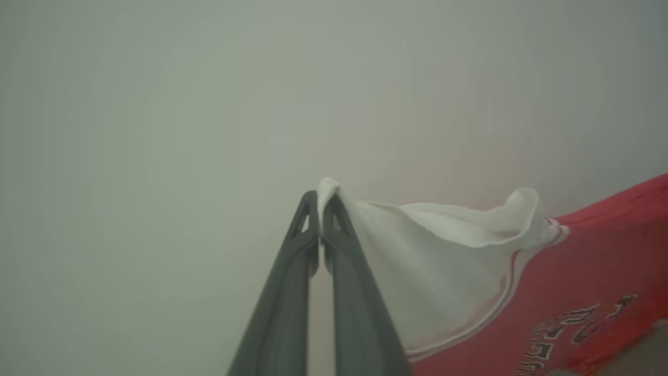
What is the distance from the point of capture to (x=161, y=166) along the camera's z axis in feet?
0.89

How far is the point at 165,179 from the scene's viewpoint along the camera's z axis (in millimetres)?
272

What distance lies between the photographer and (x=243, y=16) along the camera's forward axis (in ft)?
0.91

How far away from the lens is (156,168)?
0.884ft

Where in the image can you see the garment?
(589, 271)

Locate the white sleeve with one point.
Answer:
(443, 256)
